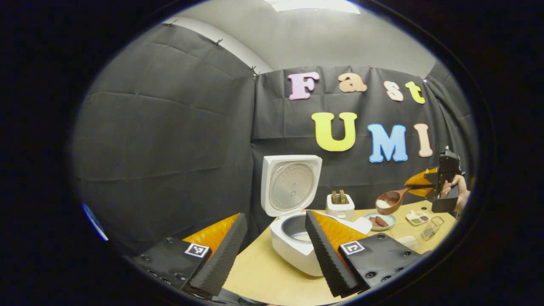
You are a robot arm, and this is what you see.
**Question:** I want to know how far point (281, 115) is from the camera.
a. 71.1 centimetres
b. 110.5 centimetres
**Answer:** b. 110.5 centimetres

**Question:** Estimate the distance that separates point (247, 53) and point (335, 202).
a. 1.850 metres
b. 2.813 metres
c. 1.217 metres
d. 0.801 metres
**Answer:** b. 2.813 metres

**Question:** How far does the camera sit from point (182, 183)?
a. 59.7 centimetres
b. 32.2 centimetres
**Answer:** a. 59.7 centimetres

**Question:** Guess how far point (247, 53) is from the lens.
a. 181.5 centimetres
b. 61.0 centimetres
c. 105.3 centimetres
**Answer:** a. 181.5 centimetres

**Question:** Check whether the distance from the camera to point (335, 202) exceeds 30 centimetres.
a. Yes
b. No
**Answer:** a. Yes

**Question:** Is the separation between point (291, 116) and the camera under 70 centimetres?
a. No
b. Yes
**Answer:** a. No

